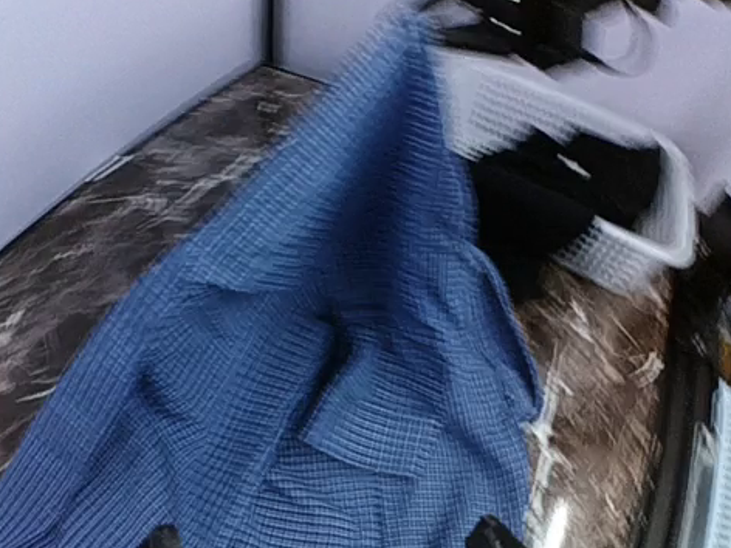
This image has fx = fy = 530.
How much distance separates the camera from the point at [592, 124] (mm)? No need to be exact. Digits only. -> 676
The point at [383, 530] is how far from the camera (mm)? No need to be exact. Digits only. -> 377
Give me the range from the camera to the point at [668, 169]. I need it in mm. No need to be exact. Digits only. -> 612
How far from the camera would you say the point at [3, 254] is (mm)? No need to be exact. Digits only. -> 508
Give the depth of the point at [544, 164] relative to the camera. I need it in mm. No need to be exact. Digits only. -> 679
